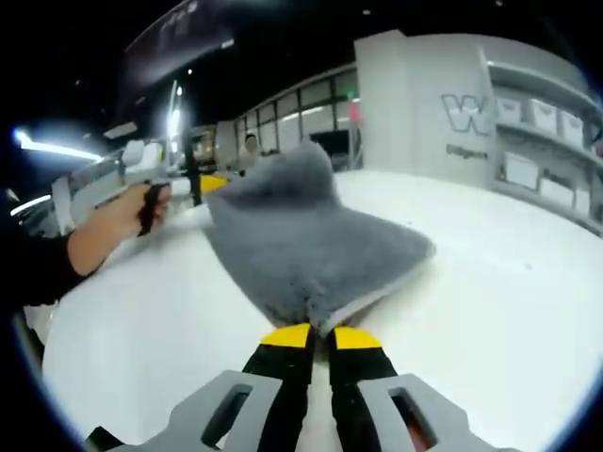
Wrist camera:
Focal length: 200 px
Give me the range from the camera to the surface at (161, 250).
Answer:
0.9 feet.
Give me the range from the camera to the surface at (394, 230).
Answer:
0.7 feet.
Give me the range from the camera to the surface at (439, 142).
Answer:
6.0 feet.
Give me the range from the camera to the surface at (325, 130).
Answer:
11.9 feet.
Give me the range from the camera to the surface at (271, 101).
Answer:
14.2 feet.
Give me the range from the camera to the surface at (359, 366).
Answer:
0.2 feet.
